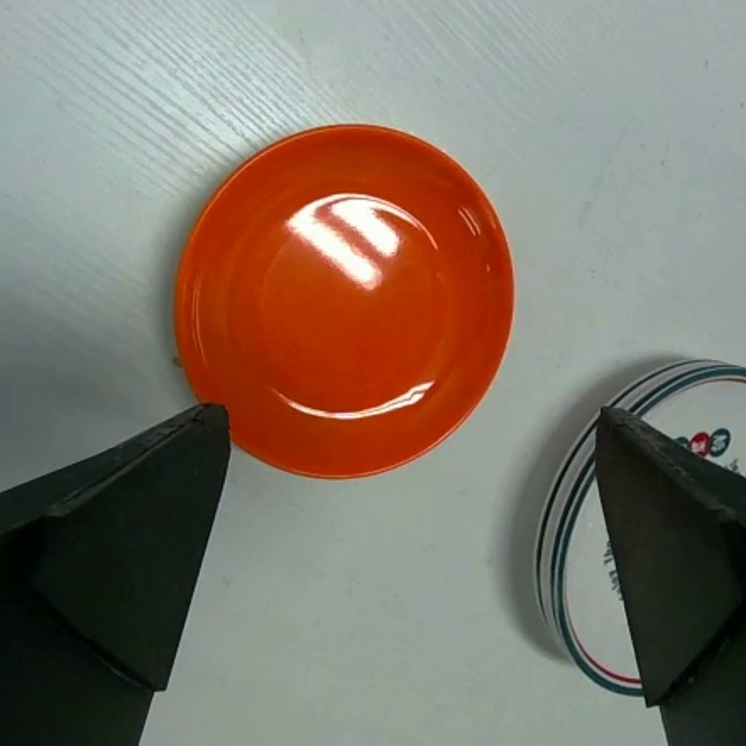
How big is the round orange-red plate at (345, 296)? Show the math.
True span: about 15.1 cm
Opposite edges: (344, 126), (344, 476)
Apparent span = 476 - 126 = 350 px
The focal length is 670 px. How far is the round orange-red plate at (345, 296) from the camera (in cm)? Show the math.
Distance = focal length * true span / apparent span = 670 * 15.1 / 350 = 28.9 cm
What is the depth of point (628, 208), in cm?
36.0
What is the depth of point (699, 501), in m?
0.09
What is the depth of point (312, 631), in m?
0.33
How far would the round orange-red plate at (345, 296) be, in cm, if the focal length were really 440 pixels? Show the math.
Distance = focal length * true span / apparent span = 440 * 15.1 / 350 = 19.0 cm
